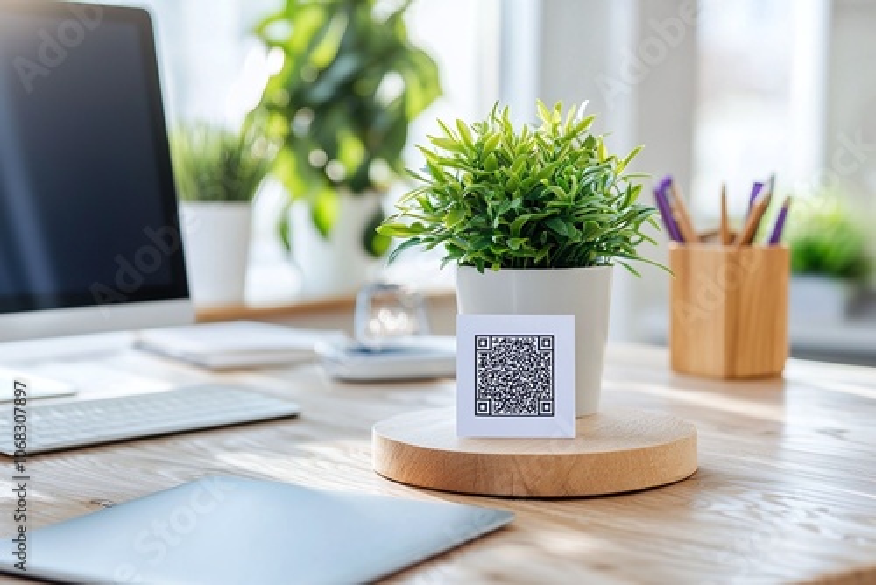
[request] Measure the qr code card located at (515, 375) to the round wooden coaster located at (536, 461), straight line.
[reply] ~0.07 m
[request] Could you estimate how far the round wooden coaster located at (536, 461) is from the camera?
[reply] ~1.23 m
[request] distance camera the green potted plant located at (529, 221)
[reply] ~1.31 m
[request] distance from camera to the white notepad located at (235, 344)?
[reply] ~1.75 m
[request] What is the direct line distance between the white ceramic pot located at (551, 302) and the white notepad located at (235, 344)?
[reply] ~0.50 m
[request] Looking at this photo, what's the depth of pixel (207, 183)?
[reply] ~2.27 m
